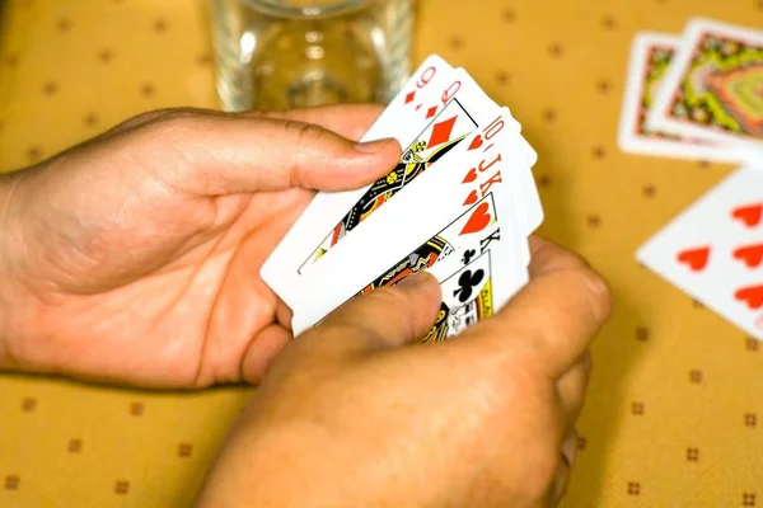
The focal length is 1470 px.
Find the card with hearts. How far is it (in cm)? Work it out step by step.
Position in the image: (435, 227)
Edges: (293, 324), (529, 169)
Apparent size = √((529 - 293)² + (324 - 169)²) = 282 px
Real size ≈ 8.4 cm
Depth = focal length × real size / apparent size = 1470 × 8.4 / 282 = 43.8 cm
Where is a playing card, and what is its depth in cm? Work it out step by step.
Position in the image: (370, 198)
Edges: (268, 282), (482, 92)
Apparent size = √((482 - 268)² + (282 - 92)²) = 286 px
Real size ≈ 8.9 cm
Depth = focal length × real size / apparent size = 1470 × 8.9 / 286 = 45.7 cm
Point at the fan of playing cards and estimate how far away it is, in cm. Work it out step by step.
Position in the image: (421, 211)
Edges: (294, 320), (518, 130)
Apparent size = √((518 - 294)² + (320 - 130)²) = 294 px
Real size ≈ 8.9 cm
Depth = focal length × real size / apparent size = 1470 × 8.9 / 294 = 44.5 cm
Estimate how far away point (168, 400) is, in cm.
48.3
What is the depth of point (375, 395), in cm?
37.6
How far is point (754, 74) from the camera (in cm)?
54.5
